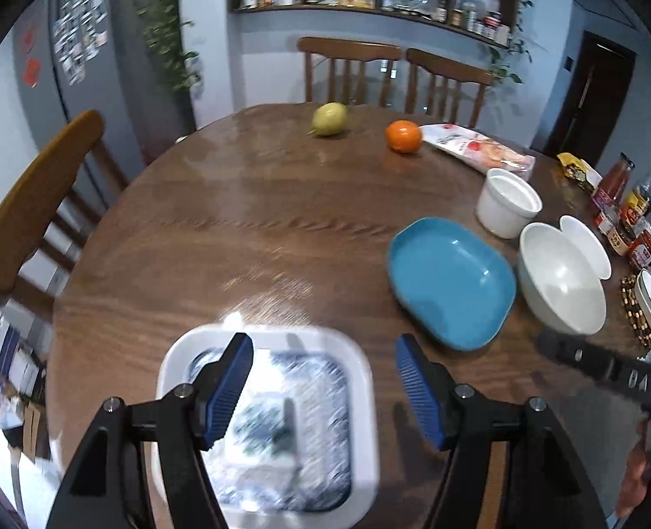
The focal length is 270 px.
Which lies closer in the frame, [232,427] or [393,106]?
[232,427]

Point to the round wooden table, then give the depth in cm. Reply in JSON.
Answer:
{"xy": [239, 230], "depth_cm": 27.9}

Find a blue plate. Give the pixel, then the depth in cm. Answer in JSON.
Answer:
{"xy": [453, 281], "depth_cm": 24.3}

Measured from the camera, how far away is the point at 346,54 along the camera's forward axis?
0.861 m

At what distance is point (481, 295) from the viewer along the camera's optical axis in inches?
9.11

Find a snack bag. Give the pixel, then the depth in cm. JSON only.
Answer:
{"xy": [478, 150], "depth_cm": 36.7}

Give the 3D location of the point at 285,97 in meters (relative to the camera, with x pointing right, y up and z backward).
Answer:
(-0.215, 0.892, -1.212)

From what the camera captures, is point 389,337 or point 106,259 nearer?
point 389,337

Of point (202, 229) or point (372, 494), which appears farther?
point (202, 229)

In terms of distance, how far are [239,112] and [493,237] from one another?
22.01 inches

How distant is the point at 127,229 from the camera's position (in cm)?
27.8

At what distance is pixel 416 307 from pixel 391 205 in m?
0.144

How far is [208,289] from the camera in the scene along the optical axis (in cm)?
23.0

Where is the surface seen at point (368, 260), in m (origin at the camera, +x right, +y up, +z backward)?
(0.042, 0.004, -0.259)

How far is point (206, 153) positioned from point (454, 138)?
0.439 meters

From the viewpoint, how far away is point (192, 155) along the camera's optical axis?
38.7cm

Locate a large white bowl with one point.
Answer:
[560, 281]

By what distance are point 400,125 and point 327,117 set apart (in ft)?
0.392

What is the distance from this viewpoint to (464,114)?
108.6 cm

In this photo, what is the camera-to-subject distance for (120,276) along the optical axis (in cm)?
23.3

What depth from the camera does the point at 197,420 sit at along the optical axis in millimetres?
62

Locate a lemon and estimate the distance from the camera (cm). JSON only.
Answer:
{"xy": [328, 119], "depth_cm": 39.1}
